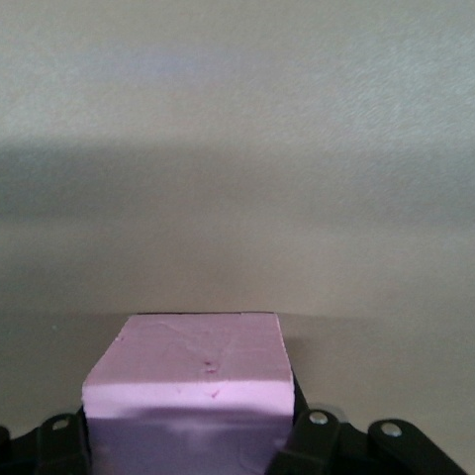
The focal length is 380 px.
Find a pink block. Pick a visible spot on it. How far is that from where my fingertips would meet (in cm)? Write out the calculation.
Where the fingertips would meet: at (201, 378), depth ≈ 16.4 cm
Pink block: at (188, 395), depth ≈ 10.7 cm
Ahead = object depth - fingertip depth = 10.7 - 16.4 = -5.7 cm
Right of the fingertips ≈ 0.0 cm
Down from the fingertips ≈ -1.6 cm
Distance = sqrt(ahead^2 + right^2 + down^2) = sqrt((-5.7)^2 + 0.0^2 + (-1.6)^2) = 5.9 cm
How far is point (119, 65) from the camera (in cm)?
14.4
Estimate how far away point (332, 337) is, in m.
0.168
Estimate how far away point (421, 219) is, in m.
0.153
